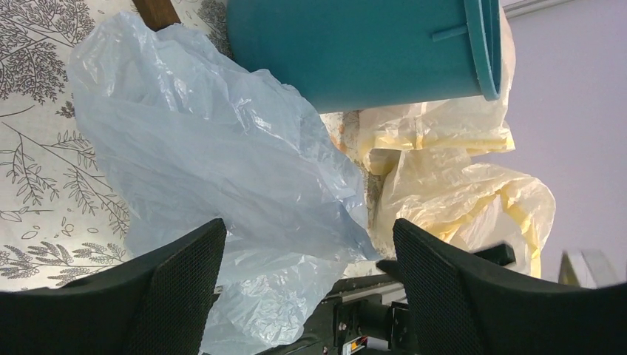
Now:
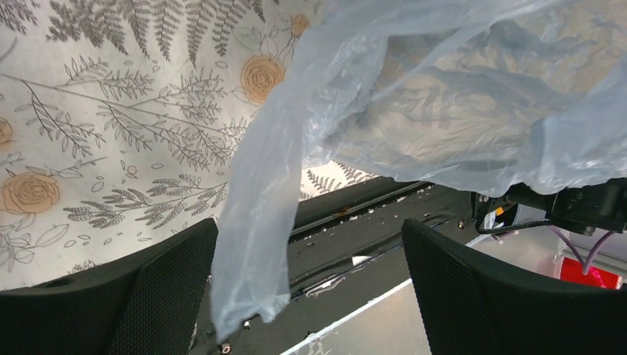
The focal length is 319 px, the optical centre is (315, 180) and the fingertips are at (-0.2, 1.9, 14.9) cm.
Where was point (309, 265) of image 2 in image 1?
out of view
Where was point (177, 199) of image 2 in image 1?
[97, 266]
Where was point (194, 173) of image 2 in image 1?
[121, 245]
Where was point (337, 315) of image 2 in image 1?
out of view
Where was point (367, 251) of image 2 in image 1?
out of view
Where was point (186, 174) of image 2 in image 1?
[114, 244]
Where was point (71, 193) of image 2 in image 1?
[0, 234]
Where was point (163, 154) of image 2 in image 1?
[102, 221]
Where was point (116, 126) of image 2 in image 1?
[74, 187]
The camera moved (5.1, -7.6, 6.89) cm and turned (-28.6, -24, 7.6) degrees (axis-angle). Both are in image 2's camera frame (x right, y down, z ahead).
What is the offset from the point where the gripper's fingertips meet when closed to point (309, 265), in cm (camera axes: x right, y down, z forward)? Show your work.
Same point in image 1: out of view, so can't triangulate
Estimated depth ≈ 33.1 cm
Right of the camera = (x - centre x) × depth / focal length = (309 - 315) × 33.1 / 319 = -0.6 cm
Down from the camera = (y - centre y) × depth / focal length = (265 - 180) × 33.1 / 319 = 8.8 cm
From the fingertips = (right, down, depth) - fingertips = (-0.6, 8.8, 33.1) - (-0.2, 1.9, 14.9) = (-0.4, 6.9, 18.2) cm
Would the fingertips close on that exact spot? no
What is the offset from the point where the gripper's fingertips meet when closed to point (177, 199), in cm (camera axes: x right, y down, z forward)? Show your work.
Same point in image 1: (97, 266)
Lens distortion: small
Corrected for the turn = (97, 266) rotated by (28.6, 24, -7.6) degrees = (261, 116)
Shift in x = 261 - 177 = 84 px
Pixels from centre = 261 - 315 = -54 px
Depth = (focal length × move right - pixels from centre × move ahead) / shift = (319 × 5.1 - (-54) × 6.89) / 84 = (1626.9 - (-372.06)) / 84 = 1998.96 / 84 = 23.8 cm
Right of the camera = (x - centre x) × depth / focal length = (177 - 315) × 23.8 / 319 = -10.3 cm
Down from the camera = (y - centre y) × depth / focal length = (199 - 180) × 23.8 / 319 = 1.4 cm
From the fingertips = (right, down, depth) - fingertips = (-10.3, 1.4, 23.8) - (-0.2, 1.9, 14.9) = (-10.1, -0.5, 8.9) cm
Would the fingertips close on that exact spot? no
